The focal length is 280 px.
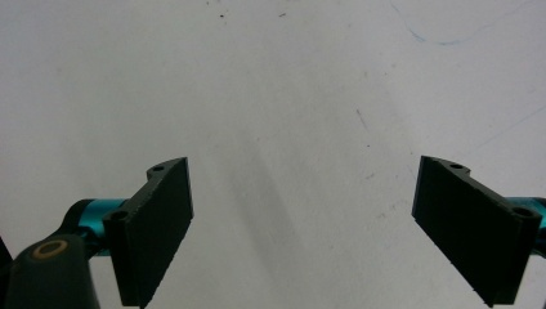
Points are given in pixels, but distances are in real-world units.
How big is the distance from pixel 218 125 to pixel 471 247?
0.493 feet

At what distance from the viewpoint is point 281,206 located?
0.187 m

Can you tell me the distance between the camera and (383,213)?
19.2 centimetres

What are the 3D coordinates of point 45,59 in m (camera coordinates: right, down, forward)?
(-0.147, -0.061, 0.181)

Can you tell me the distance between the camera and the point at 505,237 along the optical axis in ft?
0.211

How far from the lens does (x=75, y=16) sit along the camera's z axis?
0.183 m

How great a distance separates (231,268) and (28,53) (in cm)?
19.2

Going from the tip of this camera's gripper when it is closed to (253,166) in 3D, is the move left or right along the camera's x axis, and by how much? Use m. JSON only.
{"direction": "left", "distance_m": 0.022}

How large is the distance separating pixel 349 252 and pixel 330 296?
0.104 ft

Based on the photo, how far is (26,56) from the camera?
180 millimetres

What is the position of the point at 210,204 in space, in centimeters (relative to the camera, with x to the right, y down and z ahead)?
(-4.1, 3.3, 18.4)

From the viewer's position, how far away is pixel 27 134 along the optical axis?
0.177 metres

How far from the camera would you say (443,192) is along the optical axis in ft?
0.285

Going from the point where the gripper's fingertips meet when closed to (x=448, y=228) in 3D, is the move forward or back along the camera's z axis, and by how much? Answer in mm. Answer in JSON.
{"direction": "back", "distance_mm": 29}

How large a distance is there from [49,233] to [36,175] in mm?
38

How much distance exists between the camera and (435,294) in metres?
0.192

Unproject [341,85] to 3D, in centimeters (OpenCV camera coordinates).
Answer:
(4.8, -4.8, 19.4)

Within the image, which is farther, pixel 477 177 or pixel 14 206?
pixel 477 177

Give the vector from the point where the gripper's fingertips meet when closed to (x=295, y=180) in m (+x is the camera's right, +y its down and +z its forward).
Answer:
(0.007, 0.011, 0.076)

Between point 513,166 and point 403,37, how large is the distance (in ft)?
0.400

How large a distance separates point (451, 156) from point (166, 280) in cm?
21.1

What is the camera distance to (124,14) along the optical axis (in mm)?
185

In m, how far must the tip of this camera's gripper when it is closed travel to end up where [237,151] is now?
0.082
